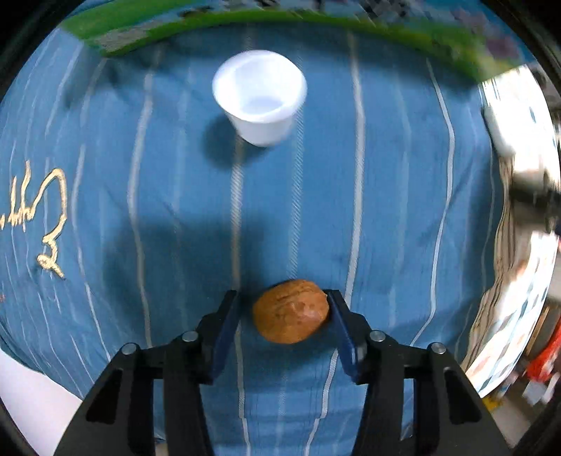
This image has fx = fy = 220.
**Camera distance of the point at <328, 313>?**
11.2 cm

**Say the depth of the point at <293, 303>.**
10.8 cm

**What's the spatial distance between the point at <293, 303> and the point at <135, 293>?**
11.8 cm

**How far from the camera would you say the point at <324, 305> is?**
11.1 cm

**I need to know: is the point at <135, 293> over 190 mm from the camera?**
no

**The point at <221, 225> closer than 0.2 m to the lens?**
yes

